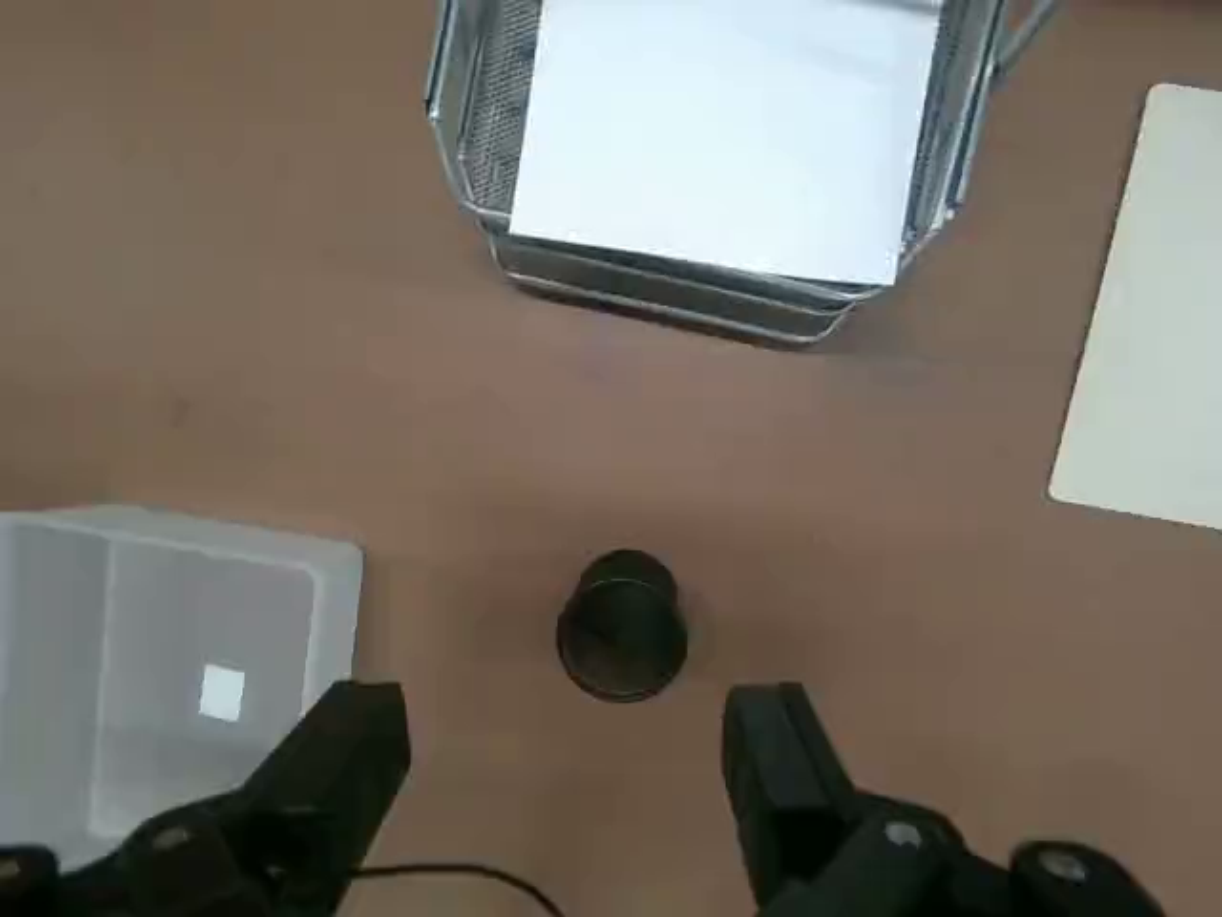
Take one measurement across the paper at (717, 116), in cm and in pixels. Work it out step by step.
Real size: about 20.8 cm
Edges: (534, 89), (916, 146)
Apparent size = sqrt((916 - 534)^2 + (146 - 89)^2) = 386 px
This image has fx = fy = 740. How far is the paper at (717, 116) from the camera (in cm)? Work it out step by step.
Distance from the camera = focal length * real size / apparent size = 740 * 20.8 / 386 = 39.9 cm
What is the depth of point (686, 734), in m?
0.609
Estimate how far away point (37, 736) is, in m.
0.585
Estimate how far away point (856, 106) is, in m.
0.396
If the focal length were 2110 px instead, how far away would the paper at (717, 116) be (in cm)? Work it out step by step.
Distance from the camera = focal length * real size / apparent size = 2110 * 20.8 / 386 = 113.7 cm
